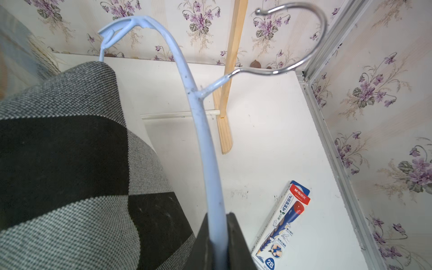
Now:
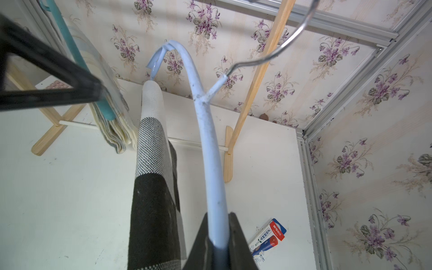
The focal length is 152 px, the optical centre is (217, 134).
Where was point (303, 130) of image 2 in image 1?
[303, 72]
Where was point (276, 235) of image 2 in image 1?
[300, 200]
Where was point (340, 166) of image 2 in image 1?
[359, 100]
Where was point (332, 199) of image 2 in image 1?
[352, 141]
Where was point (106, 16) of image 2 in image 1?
out of view
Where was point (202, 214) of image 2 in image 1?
[203, 200]
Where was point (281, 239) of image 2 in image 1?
[306, 203]
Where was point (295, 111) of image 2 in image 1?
[292, 47]
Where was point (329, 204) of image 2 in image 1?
[350, 148]
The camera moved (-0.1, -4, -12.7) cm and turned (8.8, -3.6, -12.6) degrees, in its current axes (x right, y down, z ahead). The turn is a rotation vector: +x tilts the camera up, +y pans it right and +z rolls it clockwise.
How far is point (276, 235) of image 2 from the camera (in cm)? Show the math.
In image 1: (300, 200)
Lens distortion: small, but non-square pixels can throw off triangulation
Depth ≈ 42.8 cm
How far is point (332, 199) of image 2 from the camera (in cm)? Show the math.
In image 1: (352, 141)
Lens distortion: small
With the camera's turn undone = (352, 141) rotated by (-8.8, 3.6, 12.6) degrees = (367, 199)
Parallax in x = 367 - 332 = 35 px
Pixels from centre = 367 - 217 = 150 px
Depth = (focal length × move right - pixels from centre × move ahead) / parallax = (152 × (-0.1) - 150 × (-12.7)) / 35 = (-15.2 - (-1905)) / 35 = 1889.8 / 35 = 54.0 cm
